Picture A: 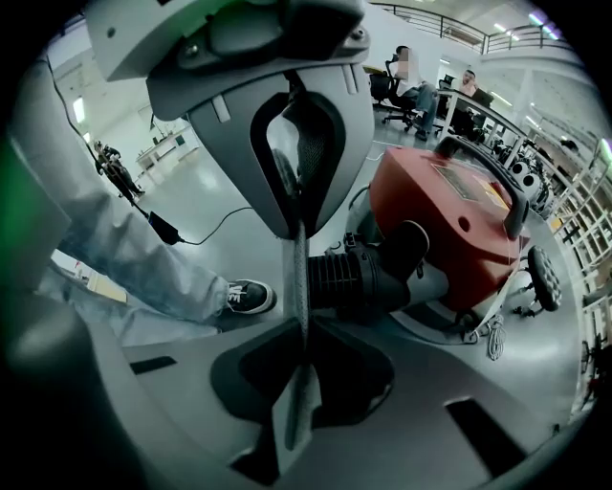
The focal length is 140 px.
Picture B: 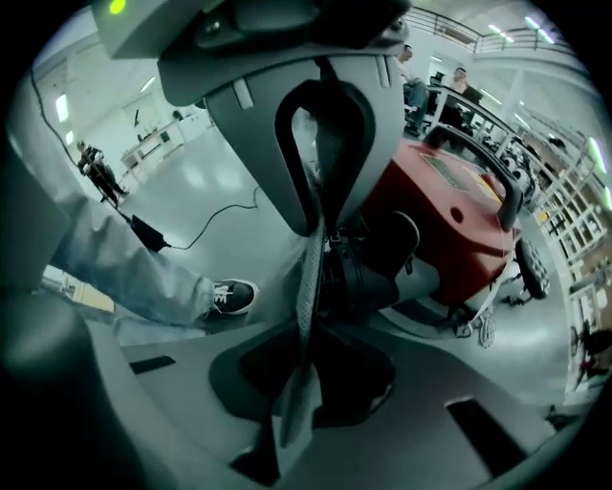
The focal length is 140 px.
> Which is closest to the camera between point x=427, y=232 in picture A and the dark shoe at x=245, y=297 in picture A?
Point x=427, y=232 in picture A.
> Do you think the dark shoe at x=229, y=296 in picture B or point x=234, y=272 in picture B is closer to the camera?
The dark shoe at x=229, y=296 in picture B.
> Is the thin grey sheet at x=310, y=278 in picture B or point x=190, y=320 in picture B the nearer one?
The thin grey sheet at x=310, y=278 in picture B.
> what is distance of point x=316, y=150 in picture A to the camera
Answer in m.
0.085 meters.
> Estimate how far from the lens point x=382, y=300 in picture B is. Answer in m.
0.102 meters.
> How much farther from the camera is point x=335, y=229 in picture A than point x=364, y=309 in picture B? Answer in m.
0.475 meters.
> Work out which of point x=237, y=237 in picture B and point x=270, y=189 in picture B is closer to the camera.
Point x=270, y=189 in picture B.
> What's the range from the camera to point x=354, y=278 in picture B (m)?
0.100 meters.
